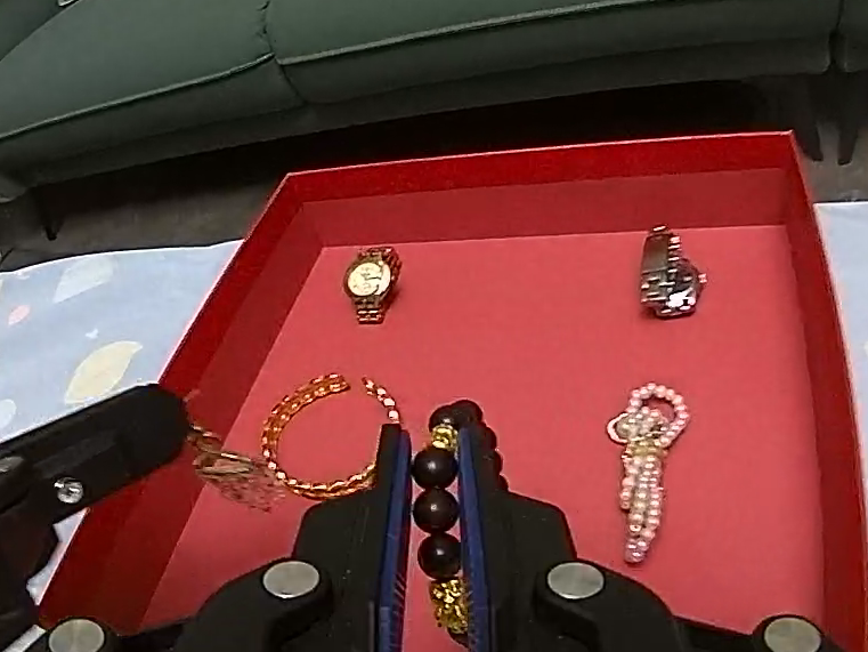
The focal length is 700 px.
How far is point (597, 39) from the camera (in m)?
0.748
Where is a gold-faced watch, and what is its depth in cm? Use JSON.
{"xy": [371, 282], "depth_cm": 31.2}
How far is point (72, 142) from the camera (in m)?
1.021
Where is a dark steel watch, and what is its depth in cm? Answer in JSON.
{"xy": [667, 274], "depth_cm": 26.6}
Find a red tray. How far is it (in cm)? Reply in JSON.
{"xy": [778, 357], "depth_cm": 23.7}
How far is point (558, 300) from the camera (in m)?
0.294
